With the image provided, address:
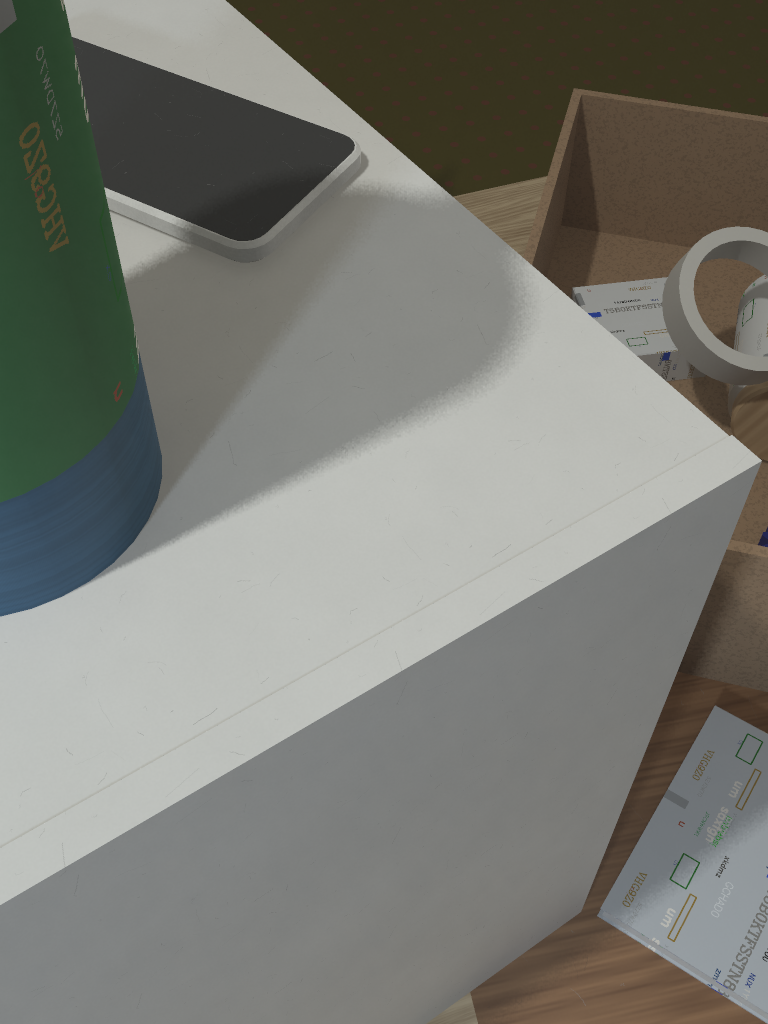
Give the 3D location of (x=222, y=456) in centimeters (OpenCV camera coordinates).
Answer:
(-4.4, -1.5, 31.3)

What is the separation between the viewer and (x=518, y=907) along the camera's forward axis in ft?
1.640

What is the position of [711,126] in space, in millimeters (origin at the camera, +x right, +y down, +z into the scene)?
(237, -279, 832)

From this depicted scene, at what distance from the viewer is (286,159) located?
38.5 centimetres

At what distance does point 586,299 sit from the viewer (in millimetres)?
828

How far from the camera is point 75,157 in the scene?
221 mm

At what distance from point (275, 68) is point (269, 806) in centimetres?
28.7

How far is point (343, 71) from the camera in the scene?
2.219m

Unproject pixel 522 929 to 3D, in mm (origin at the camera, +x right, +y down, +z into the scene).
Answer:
(64, 194, 534)

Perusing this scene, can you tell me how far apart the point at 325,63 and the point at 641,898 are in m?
1.988

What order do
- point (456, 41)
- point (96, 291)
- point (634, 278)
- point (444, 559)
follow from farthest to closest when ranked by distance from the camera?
point (456, 41) > point (634, 278) > point (444, 559) > point (96, 291)

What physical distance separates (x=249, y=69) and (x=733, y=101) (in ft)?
6.446

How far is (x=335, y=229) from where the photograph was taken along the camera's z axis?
0.375 m

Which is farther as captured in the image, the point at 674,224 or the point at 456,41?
the point at 456,41

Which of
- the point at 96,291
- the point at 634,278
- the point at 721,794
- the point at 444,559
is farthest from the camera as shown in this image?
the point at 634,278

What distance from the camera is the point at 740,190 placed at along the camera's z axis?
0.865m

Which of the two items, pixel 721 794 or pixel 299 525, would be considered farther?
pixel 721 794

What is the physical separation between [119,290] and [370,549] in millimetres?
89

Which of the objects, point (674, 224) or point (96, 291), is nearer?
point (96, 291)

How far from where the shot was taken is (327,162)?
0.384m

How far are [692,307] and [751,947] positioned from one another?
0.356 metres

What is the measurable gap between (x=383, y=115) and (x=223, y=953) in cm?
199.3

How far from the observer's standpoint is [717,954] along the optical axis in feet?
1.841
